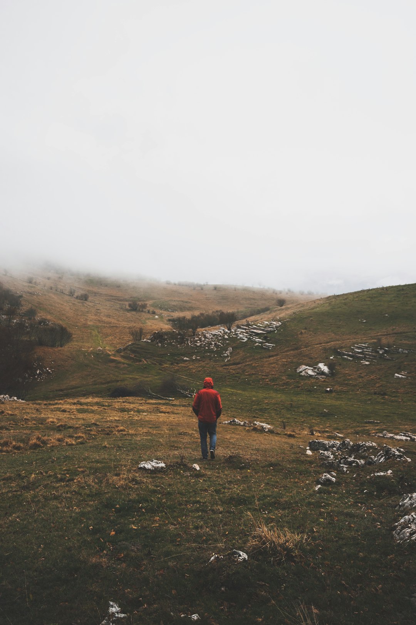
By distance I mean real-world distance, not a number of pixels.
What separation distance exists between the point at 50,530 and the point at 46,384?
60.9m

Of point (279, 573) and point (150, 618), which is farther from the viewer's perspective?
point (279, 573)

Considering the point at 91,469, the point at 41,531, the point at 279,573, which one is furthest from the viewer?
the point at 91,469

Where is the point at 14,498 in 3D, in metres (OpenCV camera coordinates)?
(-7.06, 6.77, 10.14)

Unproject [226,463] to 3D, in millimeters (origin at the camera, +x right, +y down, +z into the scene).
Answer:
(984, 7940, 14648)

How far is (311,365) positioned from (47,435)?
52.2m

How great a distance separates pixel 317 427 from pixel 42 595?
31917 mm

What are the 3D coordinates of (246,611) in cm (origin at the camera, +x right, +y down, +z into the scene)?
(70, 539, 502)

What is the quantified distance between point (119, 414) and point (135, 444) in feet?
49.1

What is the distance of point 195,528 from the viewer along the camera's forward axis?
7.97 m

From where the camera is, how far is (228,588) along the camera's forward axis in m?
5.58

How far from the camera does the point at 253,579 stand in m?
5.70

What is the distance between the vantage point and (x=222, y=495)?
1026cm

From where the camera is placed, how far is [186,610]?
5.15m

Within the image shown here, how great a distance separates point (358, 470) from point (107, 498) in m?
11.3

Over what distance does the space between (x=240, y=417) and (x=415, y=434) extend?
19422mm

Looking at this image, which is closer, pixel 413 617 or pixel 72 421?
pixel 413 617

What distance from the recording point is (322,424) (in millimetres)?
33656

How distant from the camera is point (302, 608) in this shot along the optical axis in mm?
4883

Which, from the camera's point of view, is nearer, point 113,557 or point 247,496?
point 113,557

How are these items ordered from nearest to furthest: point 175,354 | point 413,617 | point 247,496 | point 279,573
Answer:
point 413,617 → point 279,573 → point 247,496 → point 175,354

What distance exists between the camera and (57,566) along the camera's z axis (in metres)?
6.48

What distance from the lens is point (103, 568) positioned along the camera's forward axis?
640 centimetres
